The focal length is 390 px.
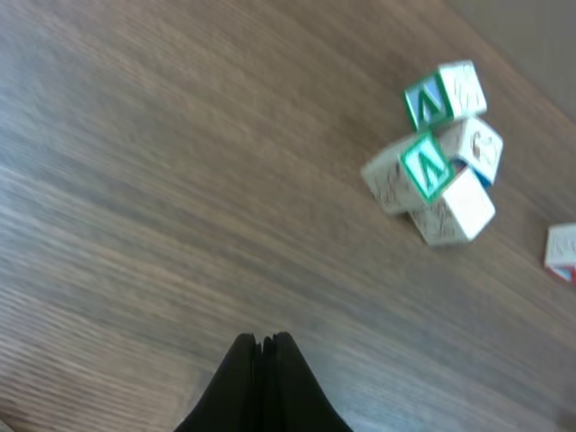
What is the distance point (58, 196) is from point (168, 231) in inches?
1.75

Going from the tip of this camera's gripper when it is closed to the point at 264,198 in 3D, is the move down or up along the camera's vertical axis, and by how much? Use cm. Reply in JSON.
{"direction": "up", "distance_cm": 4.2}

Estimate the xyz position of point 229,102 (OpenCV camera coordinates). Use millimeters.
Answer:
(-28, -54, 186)

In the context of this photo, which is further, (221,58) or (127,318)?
(221,58)

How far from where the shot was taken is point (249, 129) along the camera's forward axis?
0.617 feet

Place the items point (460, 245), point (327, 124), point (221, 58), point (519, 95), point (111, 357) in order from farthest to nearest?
point (519, 95), point (460, 245), point (327, 124), point (221, 58), point (111, 357)

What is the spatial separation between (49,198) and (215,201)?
0.217 ft

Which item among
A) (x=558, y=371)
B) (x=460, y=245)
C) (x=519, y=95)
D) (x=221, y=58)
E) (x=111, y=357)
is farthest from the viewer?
(x=519, y=95)

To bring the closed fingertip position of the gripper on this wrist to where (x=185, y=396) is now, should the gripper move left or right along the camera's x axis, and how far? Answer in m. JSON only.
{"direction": "left", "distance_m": 0.036}

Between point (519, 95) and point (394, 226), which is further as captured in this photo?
point (519, 95)

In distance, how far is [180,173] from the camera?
169mm

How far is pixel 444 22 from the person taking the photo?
10.52 inches

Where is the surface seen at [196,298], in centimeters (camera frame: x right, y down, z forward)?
(-3.9, 3.5, 16.4)

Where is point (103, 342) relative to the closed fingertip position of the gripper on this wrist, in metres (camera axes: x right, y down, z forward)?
(-0.065, 0.015, 0.050)

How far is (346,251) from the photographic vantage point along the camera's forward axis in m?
0.202

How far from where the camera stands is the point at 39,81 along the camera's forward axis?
5.88 inches

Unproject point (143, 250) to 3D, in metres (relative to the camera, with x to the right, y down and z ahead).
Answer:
(-0.060, 0.014, 0.157)

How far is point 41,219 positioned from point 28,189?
12mm

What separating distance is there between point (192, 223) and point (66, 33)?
0.095 meters

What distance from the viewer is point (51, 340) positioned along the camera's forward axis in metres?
0.138

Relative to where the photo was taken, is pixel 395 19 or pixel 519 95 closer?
pixel 395 19

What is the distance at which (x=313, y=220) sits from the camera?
0.196 m

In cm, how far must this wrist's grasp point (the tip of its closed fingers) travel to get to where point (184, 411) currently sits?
8.3

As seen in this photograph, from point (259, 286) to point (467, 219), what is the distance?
0.366 ft

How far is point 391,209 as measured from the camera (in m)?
0.213

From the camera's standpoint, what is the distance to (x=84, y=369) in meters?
0.141

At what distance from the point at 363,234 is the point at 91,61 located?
5.97 inches
